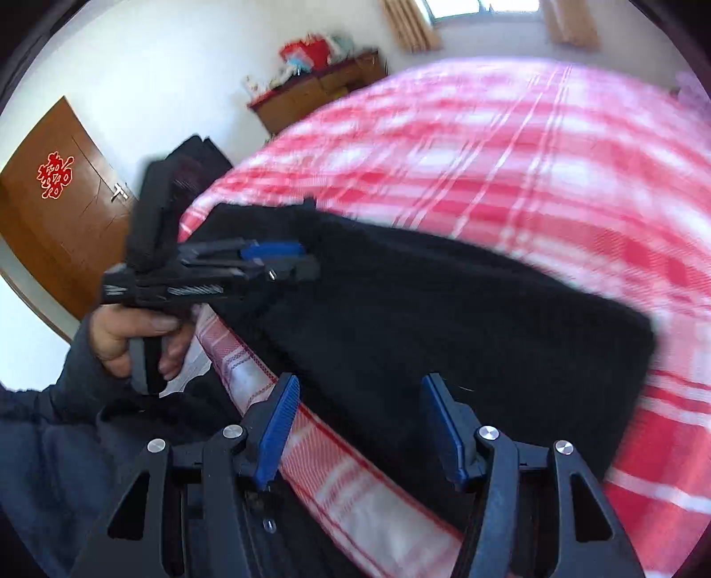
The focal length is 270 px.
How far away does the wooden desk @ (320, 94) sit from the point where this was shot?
approximately 160.7 cm
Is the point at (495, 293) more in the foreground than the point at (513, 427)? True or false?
false
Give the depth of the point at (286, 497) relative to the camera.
approximately 15.6 cm
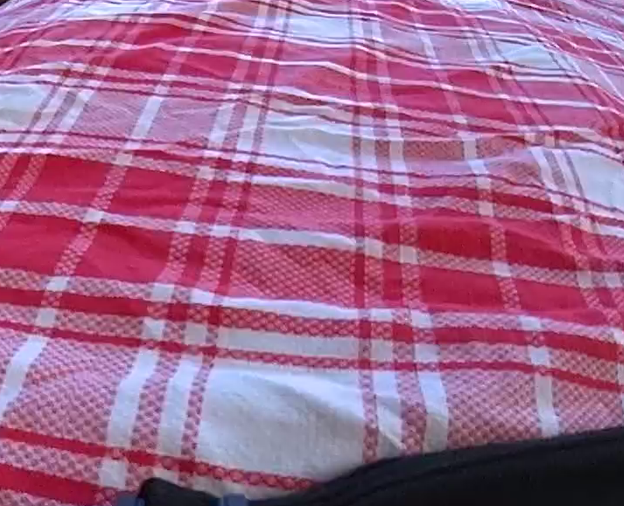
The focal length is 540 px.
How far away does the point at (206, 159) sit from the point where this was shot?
approximately 23.7 cm
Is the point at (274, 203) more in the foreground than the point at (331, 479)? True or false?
false
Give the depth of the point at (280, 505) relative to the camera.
approximately 11.6 cm
